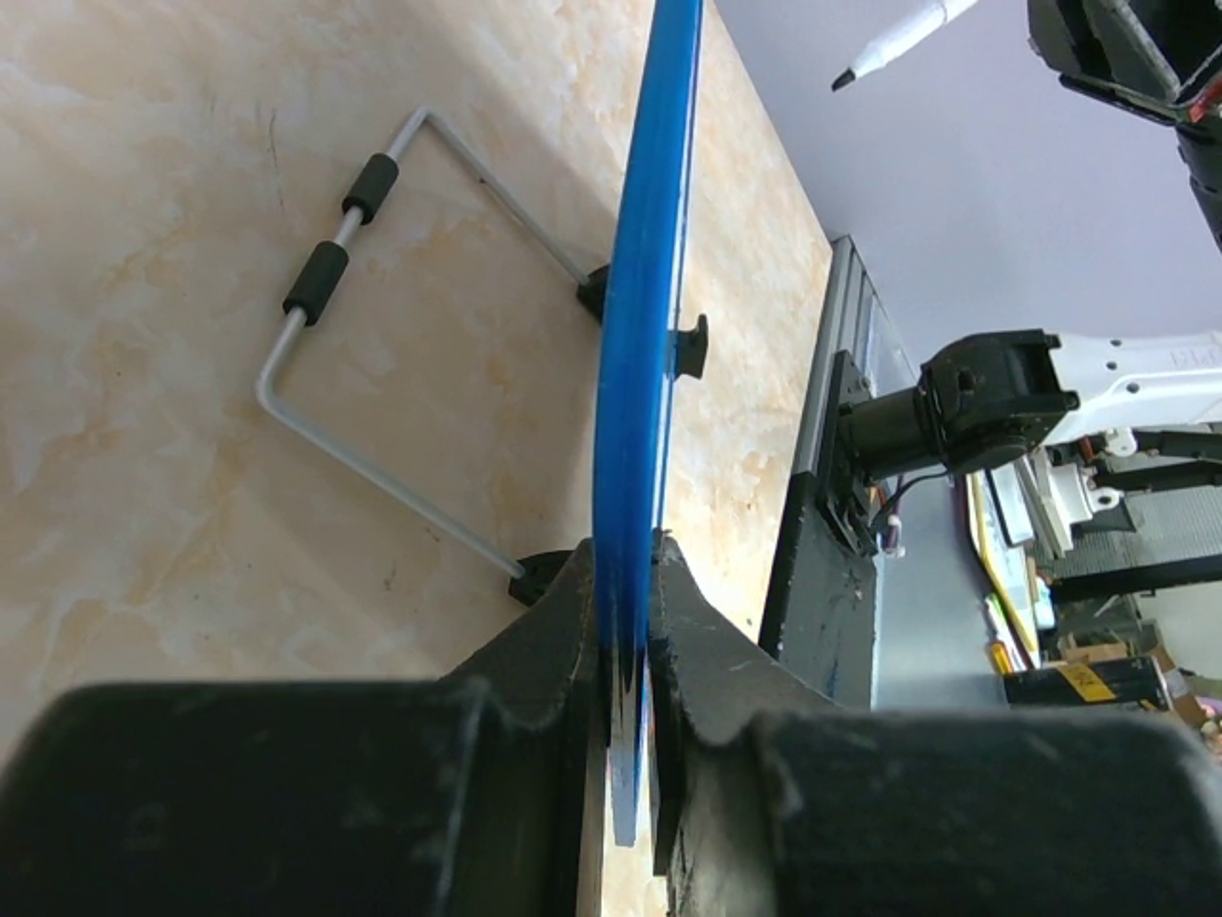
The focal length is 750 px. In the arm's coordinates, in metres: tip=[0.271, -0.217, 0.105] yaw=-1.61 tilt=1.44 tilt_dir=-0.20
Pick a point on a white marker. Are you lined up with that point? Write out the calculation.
White marker: at (898, 37)
Going straight down, the gripper lands at: (354, 633)
Offset right in the image: about 0.036 m
Offset up in the image: about 0.149 m
Image right, in the arm's axes = (cos(yaw), sin(yaw)) = (cos(-1.61), sin(-1.61)) = (-0.039, -0.999)
Image up, in the arm's axes = (-sin(yaw), cos(yaw)) = (0.999, -0.039)
Move = offset right * image right + offset up * image up = 0.036 * (-0.039, -0.999) + 0.149 * (0.999, -0.039) = (0.147, -0.042) m
New position = tip + move = (0.271, -0.217) + (0.147, -0.042) = (0.418, -0.259) m
Length of the move = sqrt(0.147^2 + (-0.042)^2) = 0.153 m
Lined up (within 0.02 m)? 0.153 >= 0.02, so no
